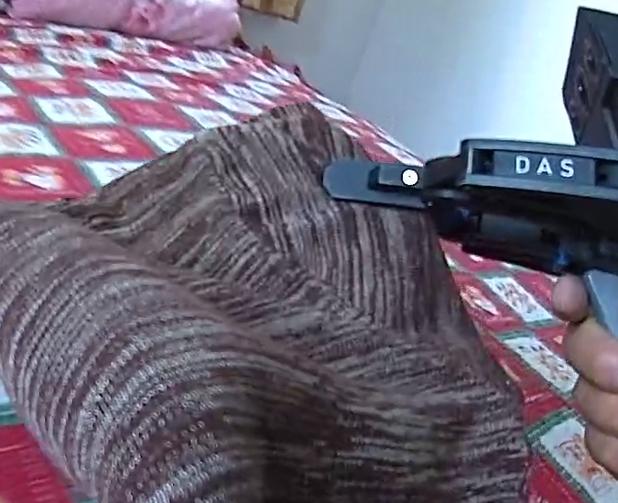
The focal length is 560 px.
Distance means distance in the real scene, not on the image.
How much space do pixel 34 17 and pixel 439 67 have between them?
1.40 metres

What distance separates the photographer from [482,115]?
1851mm

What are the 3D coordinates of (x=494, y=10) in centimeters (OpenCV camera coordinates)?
(67.5, -87.0, 177.8)

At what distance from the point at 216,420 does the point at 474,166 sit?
0.428 ft

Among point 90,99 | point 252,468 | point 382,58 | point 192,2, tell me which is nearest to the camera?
point 252,468

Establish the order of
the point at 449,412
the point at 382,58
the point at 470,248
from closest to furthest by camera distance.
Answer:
1. the point at 449,412
2. the point at 470,248
3. the point at 382,58

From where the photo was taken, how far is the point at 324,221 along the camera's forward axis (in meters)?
0.23

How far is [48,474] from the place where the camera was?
18.8cm

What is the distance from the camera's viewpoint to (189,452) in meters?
0.09

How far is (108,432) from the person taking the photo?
0.313 ft

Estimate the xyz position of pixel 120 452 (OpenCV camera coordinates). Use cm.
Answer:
(-3.4, 3.6, 9.3)

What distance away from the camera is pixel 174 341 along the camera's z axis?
11.2 cm

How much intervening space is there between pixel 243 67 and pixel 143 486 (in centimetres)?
119.9

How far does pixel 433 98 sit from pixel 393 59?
255 millimetres

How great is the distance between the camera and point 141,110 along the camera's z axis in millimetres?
646

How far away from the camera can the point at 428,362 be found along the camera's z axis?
0.652 feet

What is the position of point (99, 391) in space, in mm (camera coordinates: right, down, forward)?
(-41, 27, 101)

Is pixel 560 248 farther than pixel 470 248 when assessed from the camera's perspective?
No

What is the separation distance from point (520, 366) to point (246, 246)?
1.031 feet

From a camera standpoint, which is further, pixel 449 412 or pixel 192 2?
pixel 192 2

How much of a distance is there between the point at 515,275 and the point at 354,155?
46.1 cm

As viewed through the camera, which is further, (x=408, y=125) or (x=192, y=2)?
(x=408, y=125)

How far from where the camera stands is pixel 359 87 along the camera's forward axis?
2254mm
